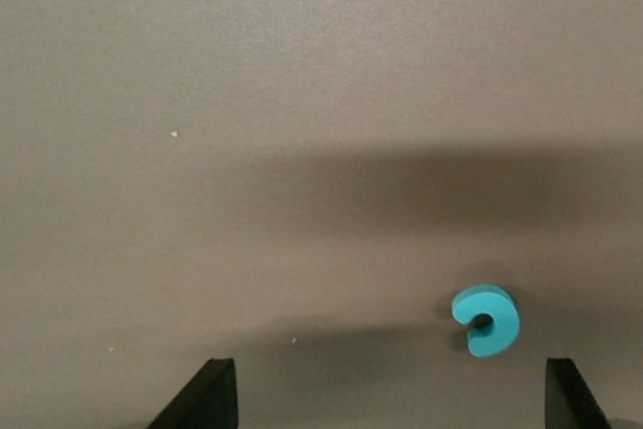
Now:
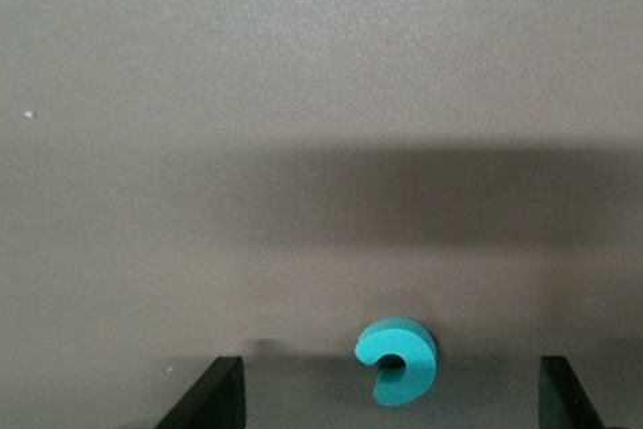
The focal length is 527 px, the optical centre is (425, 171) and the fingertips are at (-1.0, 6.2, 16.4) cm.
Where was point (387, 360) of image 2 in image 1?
[479, 319]
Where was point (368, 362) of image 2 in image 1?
[464, 321]
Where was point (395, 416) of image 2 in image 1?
[484, 366]
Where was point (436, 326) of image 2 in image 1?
[515, 289]
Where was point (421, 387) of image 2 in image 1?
[508, 339]
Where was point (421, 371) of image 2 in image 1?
[507, 326]
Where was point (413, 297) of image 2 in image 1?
[494, 265]
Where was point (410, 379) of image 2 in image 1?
[498, 333]
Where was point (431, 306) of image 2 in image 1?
[509, 273]
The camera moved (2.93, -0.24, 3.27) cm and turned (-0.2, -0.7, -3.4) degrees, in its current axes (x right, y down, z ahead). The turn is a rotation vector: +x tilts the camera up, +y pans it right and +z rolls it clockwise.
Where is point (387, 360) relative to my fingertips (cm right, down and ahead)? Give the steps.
Match in image 1: (479, 319)
Lens distortion: small
With the camera's turn undone = (479, 319) rotated by (0.2, 0.7, 3.4) degrees = (477, 320)
Disparity in x = 477 - 387 = 90 px
Pixels from centre = 477 - 425 = 52 px
Depth = (focal length * move right - pixels from centre * move ahead) / disparity = (527 * 2.93 - 52 * 3.27) / 90 = (1544.11 - 170.04) / 90 = 1374.07 / 90 = 15.3 cm
Right of the camera = (x - centre x) * depth / focal length = (387 - 425) * 15.3 / 527 = -1.1 cm
Down from the camera = (y - centre y) * depth / focal length = (360 - 171) * 15.3 / 527 = 5.5 cm
From the fingertips = (right, down, depth) - fingertips = (-1.1, 5.5, 15.3) - (-1.0, 6.2, 16.4) = (-0.1, -0.7, -1.1) cm
If I closed now, would that point be between the fingertips? yes
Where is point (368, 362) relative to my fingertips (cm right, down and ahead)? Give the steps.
Match in image 1: (464, 321)
Lens distortion: small
With the camera's turn undone = (464, 321) rotated by (0.2, 0.7, 3.4) degrees = (462, 321)
Disparity in x = 462 - 368 = 94 px
Pixels from centre = 462 - 425 = 37 px
Depth = (focal length * move right - pixels from centre * move ahead) / disparity = (527 * 2.93 - 37 * 3.27) / 94 = (1544.11 - 120.99) / 94 = 1423.12 / 94 = 15.1 cm
Right of the camera = (x - centre x) * depth / focal length = (368 - 425) * 15.1 / 527 = -1.6 cm
Down from the camera = (y - centre y) * depth / focal length = (362 - 171) * 15.1 / 527 = 5.5 cm
From the fingertips = (right, down, depth) - fingertips = (-1.6, 5.5, 15.1) - (-1.0, 6.2, 16.4) = (-0.6, -0.7, -1.3) cm
If I closed now, would that point be between the fingertips? yes
